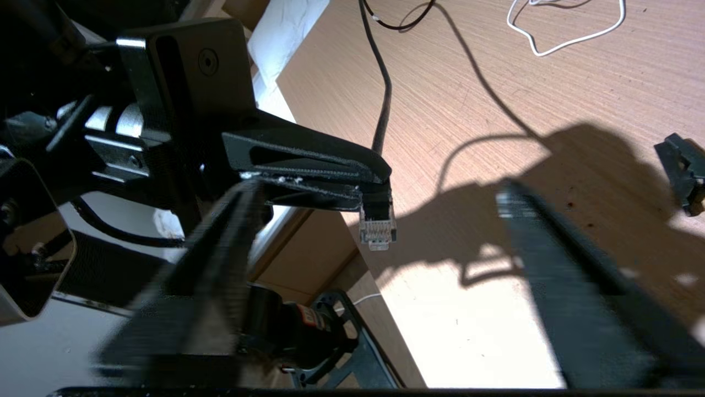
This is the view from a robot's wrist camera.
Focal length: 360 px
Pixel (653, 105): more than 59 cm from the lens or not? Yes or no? No.
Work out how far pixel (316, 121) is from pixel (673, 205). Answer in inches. Approx. 22 in.
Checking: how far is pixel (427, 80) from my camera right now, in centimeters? Approx. 49 cm.
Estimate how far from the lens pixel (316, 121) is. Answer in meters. Approx. 0.70 m.
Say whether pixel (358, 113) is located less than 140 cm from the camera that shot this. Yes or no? Yes.
